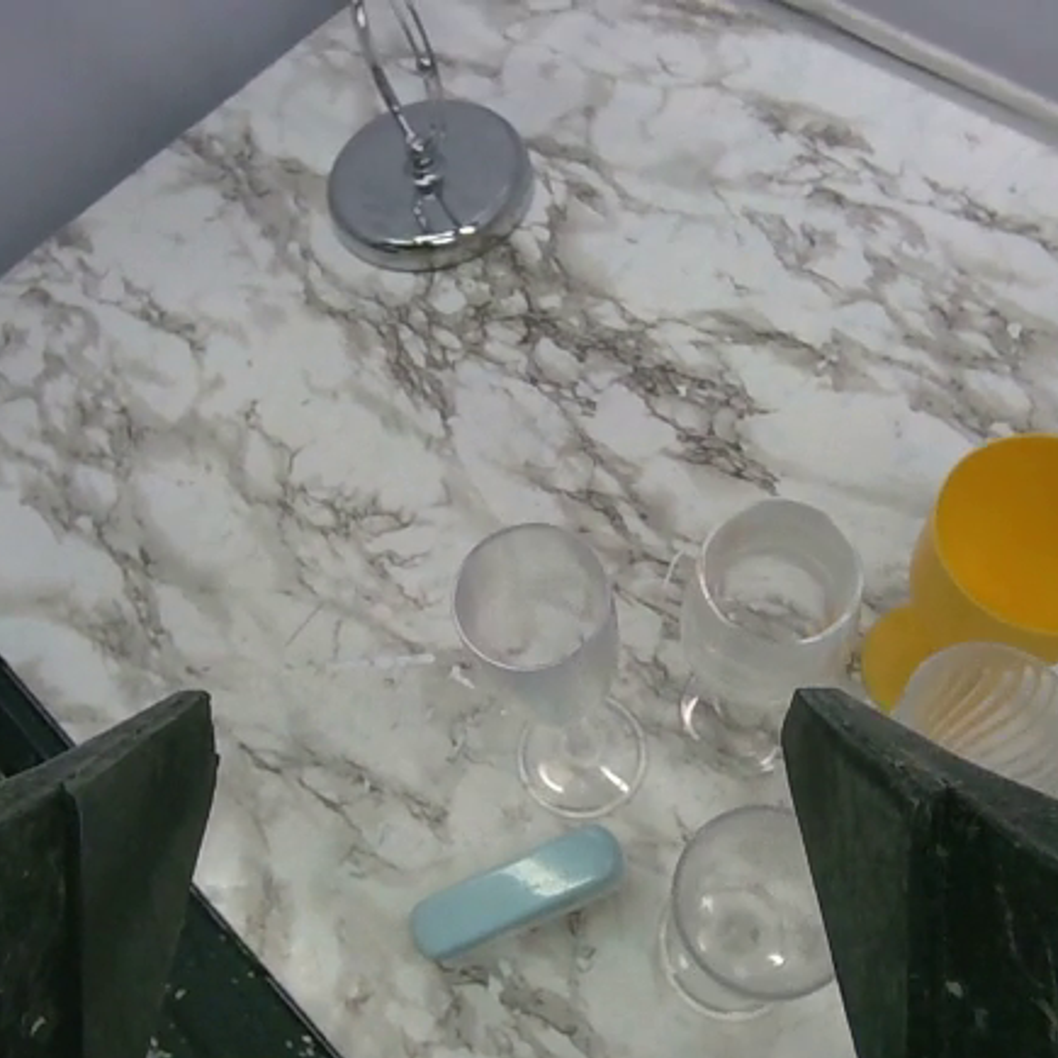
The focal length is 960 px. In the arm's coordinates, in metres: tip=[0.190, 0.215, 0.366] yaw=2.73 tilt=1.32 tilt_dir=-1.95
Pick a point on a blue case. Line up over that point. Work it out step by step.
Blue case: at (575, 869)
Spot straight below the gripper: (617, 925)
Gap right in the image ≈ -0.016 m
Gap up in the image ≈ 0.021 m
Image right, in the arm's axes = (cos(yaw), sin(yaw)) = (cos(2.73), sin(2.73)) = (-0.916, 0.400)
Image up, in the arm's axes = (-sin(yaw), cos(yaw)) = (-0.400, -0.916)
Move = gap right * image right + gap up * image up = -0.016 * (-0.916, 0.400) + 0.021 * (-0.400, -0.916) = (0.006, -0.026) m
Goal = tip + move = (0.190, 0.215) + (0.006, -0.026) = (0.196, 0.189) m
Distance to move = sqrt(0.006^2 + (-0.026)^2) = 0.027 m
Lined up already (within 0.02 m)? 0.027 >= 0.02, so no
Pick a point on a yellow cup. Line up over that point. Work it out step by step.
Yellow cup: at (1044, 541)
Spot straight below the gripper: (617, 925)
Gap right in the image ≈ 0.184 m
Gap up in the image ≈ 0.127 m
Image right, in the arm's axes = (cos(yaw), sin(yaw)) = (cos(2.73), sin(2.73)) = (-0.916, 0.400)
Image up, in the arm's axes = (-sin(yaw), cos(yaw)) = (-0.400, -0.916)
Move = gap right * image right + gap up * image up = 0.184 * (-0.916, 0.400) + 0.127 * (-0.400, -0.916) = (-0.219, -0.043) m
Goal = tip + move = (0.190, 0.215) + (-0.219, -0.043) = (-0.029, 0.172) m
Distance to move = sqrt((-0.219)^2 + (-0.043)^2) = 0.223 m
Lined up already (within 0.02 m)? 0.223 >= 0.02, so no
